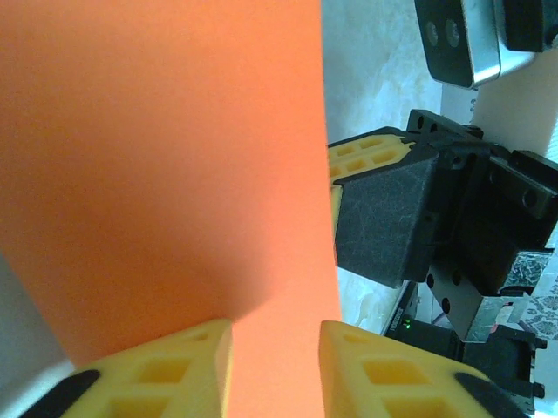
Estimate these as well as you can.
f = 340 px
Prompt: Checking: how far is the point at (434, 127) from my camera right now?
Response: Approximately 16.2 cm.

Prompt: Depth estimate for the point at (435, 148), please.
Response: Approximately 13.0 cm.

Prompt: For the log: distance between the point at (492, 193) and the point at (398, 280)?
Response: Approximately 5.0 cm.

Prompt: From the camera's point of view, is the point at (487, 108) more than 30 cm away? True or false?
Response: False.

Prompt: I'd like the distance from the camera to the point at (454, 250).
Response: Approximately 14.1 cm.

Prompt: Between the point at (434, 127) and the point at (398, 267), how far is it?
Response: Approximately 7.1 cm.

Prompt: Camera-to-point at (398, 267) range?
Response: Approximately 14.3 cm.

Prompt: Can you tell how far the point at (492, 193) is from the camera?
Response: Approximately 12.9 cm.

